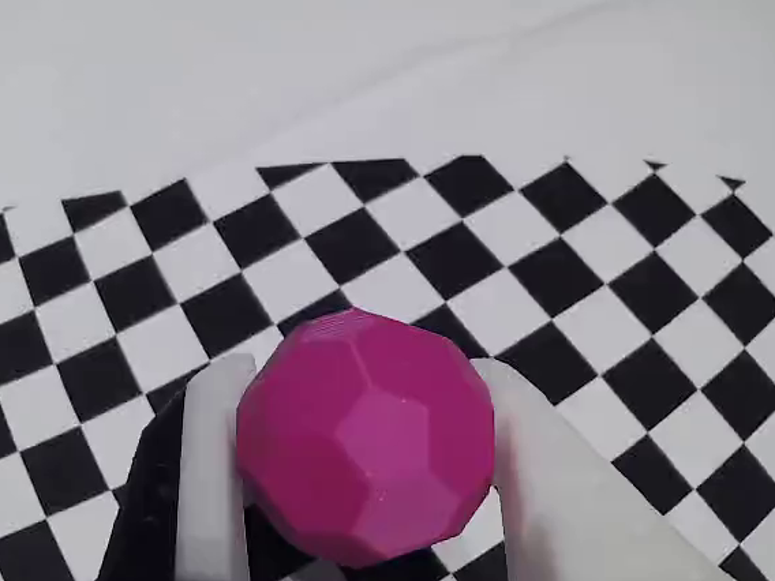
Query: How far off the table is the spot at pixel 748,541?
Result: It's 0.0 cm up.
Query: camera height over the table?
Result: The camera is at 17.0 cm.
